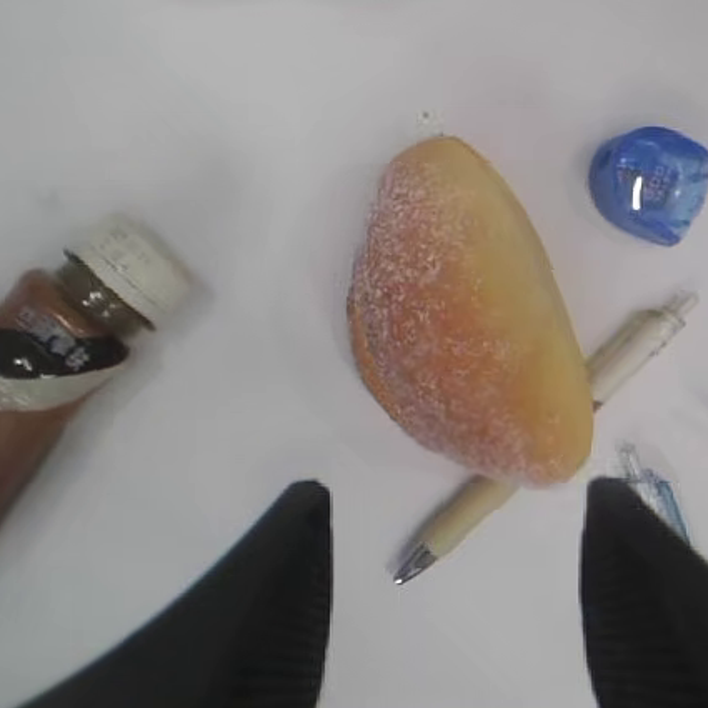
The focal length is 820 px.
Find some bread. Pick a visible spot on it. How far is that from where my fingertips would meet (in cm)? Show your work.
Where the fingertips would meet: pixel (459, 538), depth ≈ 12.0 cm
Bread: pixel (470, 309), depth ≈ 22.0 cm
Forward = object depth - fingertip depth = 22.0 - 12.0 = 10.0 cm
Right of the fingertips ≈ 0.5 cm
Down from the fingertips ≈ -3.5 cm
Distance = √(forward² + right² + down²) = √(10.0² + 0.5² + (-3.5)²) = 10.6 cm
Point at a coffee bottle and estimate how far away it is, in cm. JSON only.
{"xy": [10, 382], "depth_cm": 20.9}
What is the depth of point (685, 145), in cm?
28.0
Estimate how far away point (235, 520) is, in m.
0.268
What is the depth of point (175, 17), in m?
0.258
